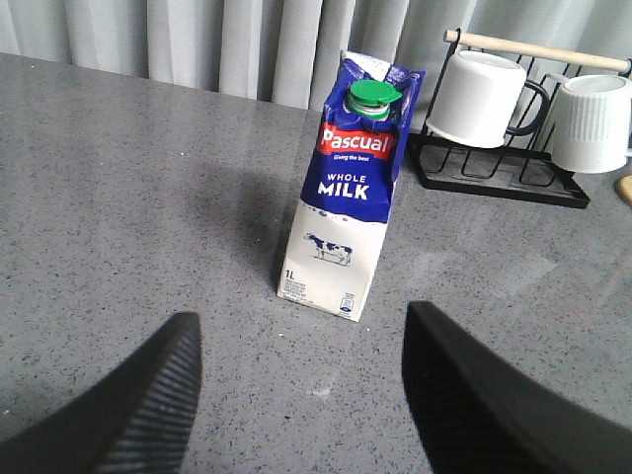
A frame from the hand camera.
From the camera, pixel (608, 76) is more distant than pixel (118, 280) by 19 cm.
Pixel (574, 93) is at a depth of 58 cm.
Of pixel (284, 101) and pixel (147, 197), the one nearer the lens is pixel (147, 197).
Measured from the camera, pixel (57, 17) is 72 cm away.
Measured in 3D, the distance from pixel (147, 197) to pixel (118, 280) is 13 cm.
